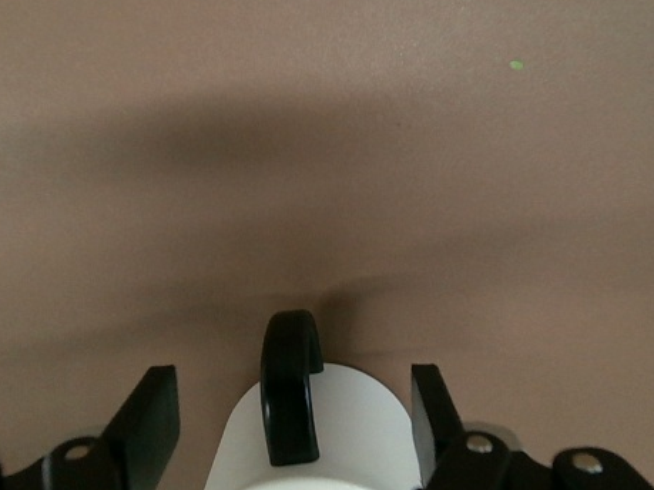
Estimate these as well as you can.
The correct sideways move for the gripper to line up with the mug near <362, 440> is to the right.
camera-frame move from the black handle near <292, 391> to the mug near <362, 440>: 0.024 m to the right, 0.024 m down and 0.017 m forward
